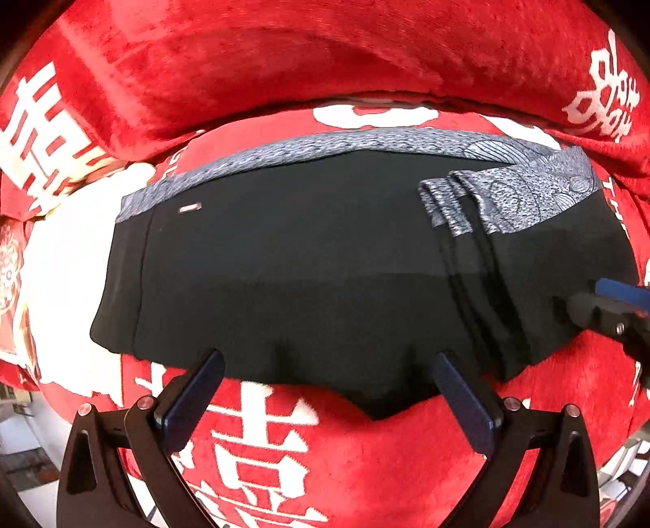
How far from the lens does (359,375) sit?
0.148m

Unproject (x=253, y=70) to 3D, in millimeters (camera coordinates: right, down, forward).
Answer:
(-69, -194, 170)

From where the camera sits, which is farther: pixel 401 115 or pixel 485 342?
pixel 401 115

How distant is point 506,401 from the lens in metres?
0.062

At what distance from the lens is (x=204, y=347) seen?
0.159 m

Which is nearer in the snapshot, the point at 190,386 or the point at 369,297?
the point at 190,386

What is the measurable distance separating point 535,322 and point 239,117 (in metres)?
0.349

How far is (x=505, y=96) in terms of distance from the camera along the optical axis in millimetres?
167

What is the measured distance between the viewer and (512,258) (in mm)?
127

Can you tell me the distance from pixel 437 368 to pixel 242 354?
0.402ft

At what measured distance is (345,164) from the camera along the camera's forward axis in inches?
6.98

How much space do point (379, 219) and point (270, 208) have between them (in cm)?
8.1

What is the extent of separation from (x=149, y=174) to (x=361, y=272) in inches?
12.83

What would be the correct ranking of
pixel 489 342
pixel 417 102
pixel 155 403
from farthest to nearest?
pixel 417 102, pixel 489 342, pixel 155 403

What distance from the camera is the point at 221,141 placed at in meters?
0.239

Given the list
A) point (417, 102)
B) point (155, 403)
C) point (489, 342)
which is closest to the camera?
point (155, 403)

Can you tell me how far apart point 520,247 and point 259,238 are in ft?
0.604

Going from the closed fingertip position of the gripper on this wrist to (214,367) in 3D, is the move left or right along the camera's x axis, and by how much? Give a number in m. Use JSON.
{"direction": "left", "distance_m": 0.049}

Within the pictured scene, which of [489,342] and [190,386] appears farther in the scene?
[489,342]

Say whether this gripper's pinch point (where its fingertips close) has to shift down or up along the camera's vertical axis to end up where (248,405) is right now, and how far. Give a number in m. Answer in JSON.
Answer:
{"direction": "down", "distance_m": 0.065}

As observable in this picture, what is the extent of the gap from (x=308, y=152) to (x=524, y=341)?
0.655ft

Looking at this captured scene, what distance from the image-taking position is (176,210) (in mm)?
192

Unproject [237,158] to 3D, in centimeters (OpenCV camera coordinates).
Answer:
(-7.5, -10.0, 18.6)

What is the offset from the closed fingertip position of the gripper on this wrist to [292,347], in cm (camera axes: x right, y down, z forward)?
(-2.1, 1.1, 2.7)

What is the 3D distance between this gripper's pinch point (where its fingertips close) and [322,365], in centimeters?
3.2

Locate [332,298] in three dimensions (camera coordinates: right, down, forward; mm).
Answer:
(4, 14, 163)

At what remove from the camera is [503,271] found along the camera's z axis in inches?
4.94
